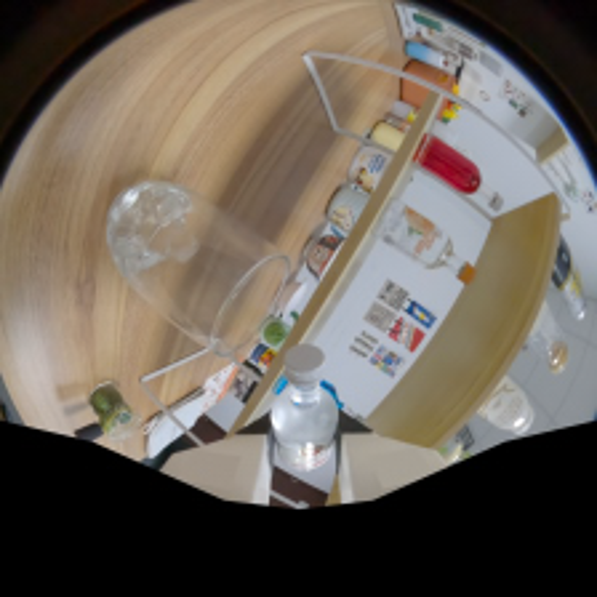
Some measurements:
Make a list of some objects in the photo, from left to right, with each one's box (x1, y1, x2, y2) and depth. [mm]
clear glass vase: [107, 181, 291, 360], 89 mm
green glass jar: [261, 317, 291, 349], 658 mm
food can: [325, 184, 368, 237], 519 mm
food can: [349, 147, 392, 192], 473 mm
food can: [370, 123, 405, 152], 463 mm

